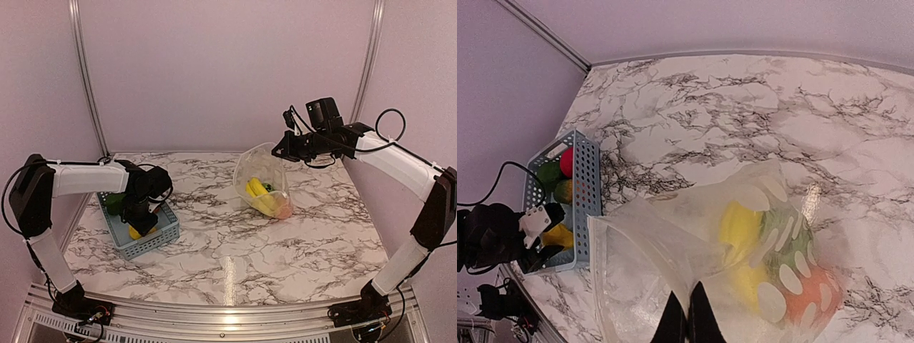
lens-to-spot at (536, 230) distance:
13.9 inches
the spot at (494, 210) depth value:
10.9 inches
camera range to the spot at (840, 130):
12.3 inches
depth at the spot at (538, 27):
23.6 inches
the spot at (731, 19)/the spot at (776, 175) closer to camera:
The spot at (776, 175)
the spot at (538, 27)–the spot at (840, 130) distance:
33.0 inches
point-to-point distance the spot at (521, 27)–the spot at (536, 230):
25.1 inches
